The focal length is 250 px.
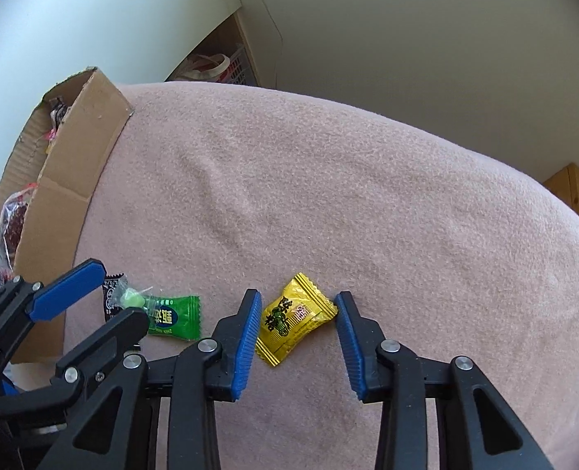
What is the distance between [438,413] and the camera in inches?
2.34

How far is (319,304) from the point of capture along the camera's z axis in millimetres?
119

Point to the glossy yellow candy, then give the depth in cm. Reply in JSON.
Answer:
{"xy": [294, 320], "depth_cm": 11.6}

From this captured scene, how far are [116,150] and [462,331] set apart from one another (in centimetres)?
28.8

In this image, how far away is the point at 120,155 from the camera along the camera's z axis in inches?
6.91

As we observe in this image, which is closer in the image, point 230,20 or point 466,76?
point 466,76

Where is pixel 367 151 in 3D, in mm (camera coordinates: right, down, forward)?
(46, -49, 139)

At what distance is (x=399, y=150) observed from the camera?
0.448 ft

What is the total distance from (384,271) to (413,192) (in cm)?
4.9

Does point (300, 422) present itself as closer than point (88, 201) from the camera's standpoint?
Yes

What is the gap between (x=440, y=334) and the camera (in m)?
0.109

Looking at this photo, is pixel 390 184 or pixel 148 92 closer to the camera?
pixel 390 184

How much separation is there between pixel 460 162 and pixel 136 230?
219mm

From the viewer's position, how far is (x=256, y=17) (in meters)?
0.448

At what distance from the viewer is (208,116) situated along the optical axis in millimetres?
164

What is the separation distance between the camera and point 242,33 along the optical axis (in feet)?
1.696

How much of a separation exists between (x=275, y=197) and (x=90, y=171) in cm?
16.4

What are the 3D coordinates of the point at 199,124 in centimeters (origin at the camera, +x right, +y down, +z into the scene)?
(-6.6, -8.0, 16.4)
